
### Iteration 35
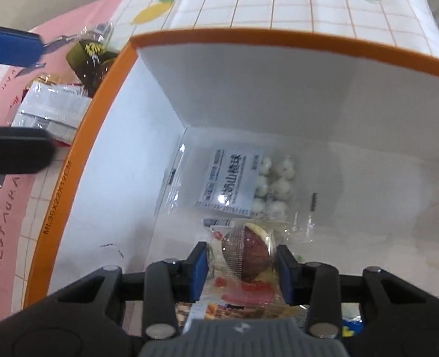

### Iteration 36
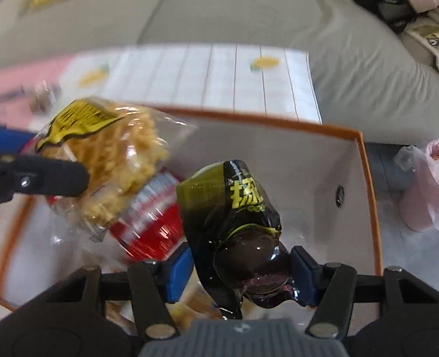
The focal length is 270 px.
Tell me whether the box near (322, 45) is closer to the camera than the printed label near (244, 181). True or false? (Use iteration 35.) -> true
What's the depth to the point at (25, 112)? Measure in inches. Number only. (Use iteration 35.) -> 10.0
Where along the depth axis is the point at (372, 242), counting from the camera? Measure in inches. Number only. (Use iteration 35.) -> 7.1
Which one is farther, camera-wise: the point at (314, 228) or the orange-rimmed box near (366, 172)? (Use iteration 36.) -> point at (314, 228)
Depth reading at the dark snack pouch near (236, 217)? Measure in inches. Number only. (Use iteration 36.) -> 5.0
